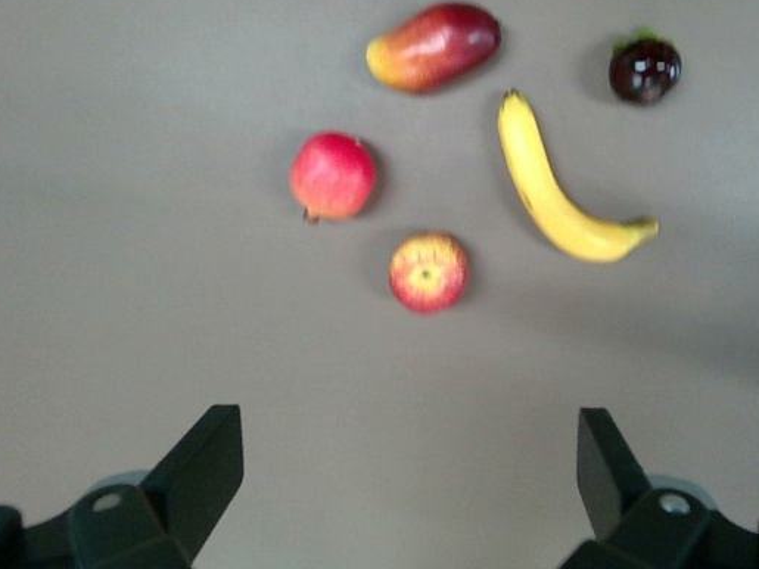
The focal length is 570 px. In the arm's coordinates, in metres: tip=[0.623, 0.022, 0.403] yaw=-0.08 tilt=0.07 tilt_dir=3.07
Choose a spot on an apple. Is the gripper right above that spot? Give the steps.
Apple: at (429, 267)
Spot straight below the gripper: (460, 255)
Gap right in the image ≈ -0.027 m
Gap up in the image ≈ -0.009 m
Image right, in the arm's axes = (cos(yaw), sin(yaw)) = (cos(-0.08), sin(-0.08)) = (0.997, -0.080)
Image up, in the arm's axes = (-sin(yaw), cos(yaw)) = (0.080, 0.997)
Move = gap right * image right + gap up * image up = -0.027 * (0.997, -0.080) + (-0.009) * (0.080, 0.997) = (-0.028, -0.007) m
Target = tip + move = (0.623, 0.022) + (-0.028, -0.007) = (0.595, 0.015) m
Distance to move = sqrt((-0.028)^2 + (-0.007)^2) = 0.029 m
Lined up (within 0.02 m)? 0.029 >= 0.02, so no
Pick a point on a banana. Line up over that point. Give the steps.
Banana: at (582, 236)
Spot straight below the gripper: (460, 255)
Gap right in the image ≈ 0.111 m
Gap up in the image ≈ 0.014 m
Image right, in the arm's axes = (cos(yaw), sin(yaw)) = (cos(-0.08), sin(-0.08)) = (0.997, -0.080)
Image up, in the arm's axes = (-sin(yaw), cos(yaw)) = (0.080, 0.997)
Move = gap right * image right + gap up * image up = 0.111 * (0.997, -0.080) + 0.014 * (0.080, 0.997) = (0.112, 0.005) m
Target = tip + move = (0.623, 0.022) + (0.112, 0.005) = (0.735, 0.027) m
Distance to move = sqrt(0.112^2 + 0.005^2) = 0.112 m
Lined up already (within 0.02 m)? 0.112 >= 0.02, so no
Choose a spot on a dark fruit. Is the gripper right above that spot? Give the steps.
Dark fruit: at (644, 68)
Spot straight below the gripper: (460, 255)
Gap right in the image ≈ 0.160 m
Gap up in the image ≈ 0.161 m
Image right, in the arm's axes = (cos(yaw), sin(yaw)) = (cos(-0.08), sin(-0.08)) = (0.997, -0.080)
Image up, in the arm's axes = (-sin(yaw), cos(yaw)) = (0.080, 0.997)
Move = gap right * image right + gap up * image up = 0.160 * (0.997, -0.080) + 0.161 * (0.080, 0.997) = (0.172, 0.148) m
Target = tip + move = (0.623, 0.022) + (0.172, 0.148) = (0.795, 0.170) m
Distance to move = sqrt(0.172^2 + 0.148^2) = 0.227 m
Lined up (within 0.02 m)? 0.227 >= 0.02, so no
